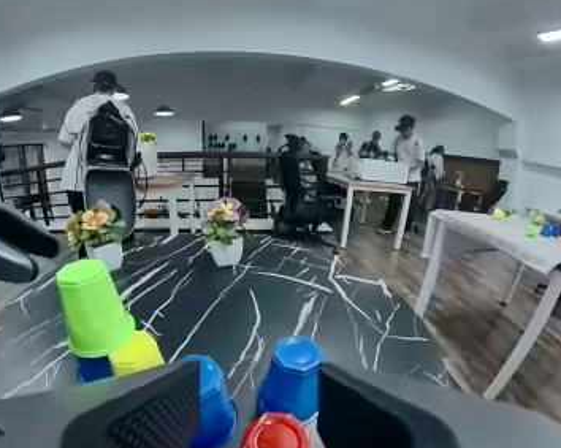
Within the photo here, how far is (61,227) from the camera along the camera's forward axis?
8.175 ft

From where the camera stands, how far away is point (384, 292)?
471mm

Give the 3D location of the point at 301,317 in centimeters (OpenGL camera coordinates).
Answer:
(3.7, -15.4, -38.0)

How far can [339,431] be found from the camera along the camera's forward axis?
0.260ft

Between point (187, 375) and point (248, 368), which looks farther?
point (248, 368)

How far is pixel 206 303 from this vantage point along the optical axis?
39.3 centimetres

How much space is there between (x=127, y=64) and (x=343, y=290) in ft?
10.502

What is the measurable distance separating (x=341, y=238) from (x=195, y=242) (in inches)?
85.44

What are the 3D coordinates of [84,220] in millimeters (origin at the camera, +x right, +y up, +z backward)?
(-400, 14, -403)

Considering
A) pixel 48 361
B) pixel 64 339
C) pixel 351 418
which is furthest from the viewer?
pixel 64 339

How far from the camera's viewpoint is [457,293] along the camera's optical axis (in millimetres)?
1804

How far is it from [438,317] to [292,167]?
5.523ft

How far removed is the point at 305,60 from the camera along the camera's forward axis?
2.514 meters

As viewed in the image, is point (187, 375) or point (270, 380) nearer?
point (187, 375)

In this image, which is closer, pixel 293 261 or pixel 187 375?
pixel 187 375

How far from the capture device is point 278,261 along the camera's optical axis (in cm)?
57.5

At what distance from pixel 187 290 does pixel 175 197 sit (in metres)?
1.538

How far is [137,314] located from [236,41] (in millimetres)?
2817

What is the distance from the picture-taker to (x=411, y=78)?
2.686 metres

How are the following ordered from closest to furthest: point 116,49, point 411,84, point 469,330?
1. point 469,330
2. point 116,49
3. point 411,84

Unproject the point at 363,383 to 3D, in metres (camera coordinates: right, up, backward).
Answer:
(0.033, -0.059, -0.077)

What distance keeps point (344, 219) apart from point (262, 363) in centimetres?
234.3

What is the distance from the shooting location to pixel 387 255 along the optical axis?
2.510 metres
